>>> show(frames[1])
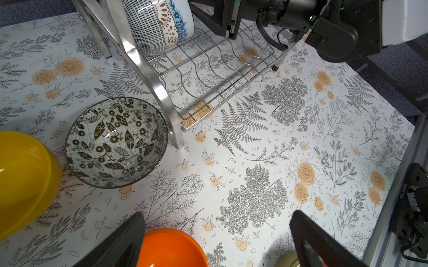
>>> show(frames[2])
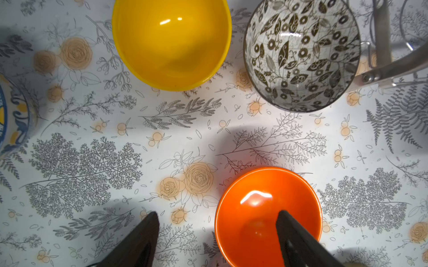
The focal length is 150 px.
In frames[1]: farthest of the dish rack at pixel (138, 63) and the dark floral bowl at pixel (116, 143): The dark floral bowl.
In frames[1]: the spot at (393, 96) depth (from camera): 49.5 centimetres.
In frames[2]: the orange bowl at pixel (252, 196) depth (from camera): 20.6 centimetres.
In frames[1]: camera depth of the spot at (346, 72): 46.9 centimetres.
